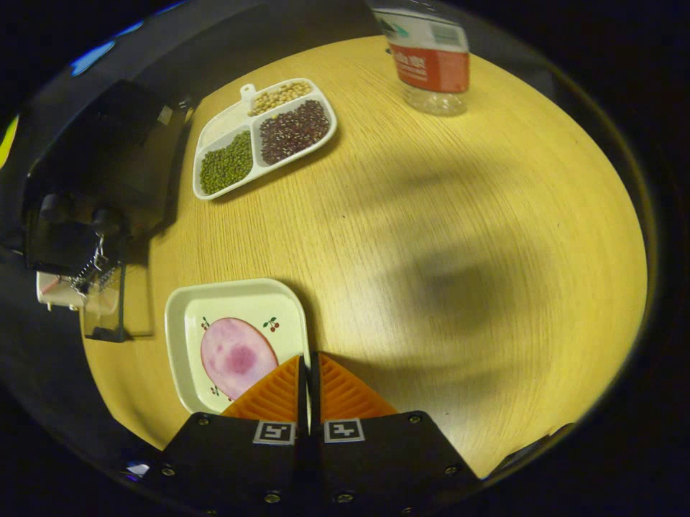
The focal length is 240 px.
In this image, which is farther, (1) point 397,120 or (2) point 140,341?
(2) point 140,341

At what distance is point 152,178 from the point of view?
0.17 meters

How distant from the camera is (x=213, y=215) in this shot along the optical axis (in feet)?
0.61

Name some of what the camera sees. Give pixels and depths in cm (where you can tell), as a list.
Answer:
- table (491,215): 12.5 cm
- oven (96,179)
- bottle (428,61)

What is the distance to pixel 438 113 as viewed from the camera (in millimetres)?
141

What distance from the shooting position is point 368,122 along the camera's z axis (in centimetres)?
16.0

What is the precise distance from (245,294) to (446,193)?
16.3 cm

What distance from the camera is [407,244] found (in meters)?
0.14

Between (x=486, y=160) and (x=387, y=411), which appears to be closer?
(x=387, y=411)

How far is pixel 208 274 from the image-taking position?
0.18 metres

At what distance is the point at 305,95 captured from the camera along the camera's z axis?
6.63 inches

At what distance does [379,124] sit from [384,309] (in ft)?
0.52

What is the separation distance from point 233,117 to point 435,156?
218 mm

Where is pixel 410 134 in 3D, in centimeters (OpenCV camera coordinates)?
(5.5, -10.7, 14.8)

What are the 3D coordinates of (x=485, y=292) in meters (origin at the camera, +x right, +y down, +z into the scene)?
(0.086, 0.022, 0.119)

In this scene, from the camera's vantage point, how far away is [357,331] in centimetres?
13.5

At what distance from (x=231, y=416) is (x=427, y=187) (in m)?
0.18

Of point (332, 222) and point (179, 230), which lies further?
point (179, 230)
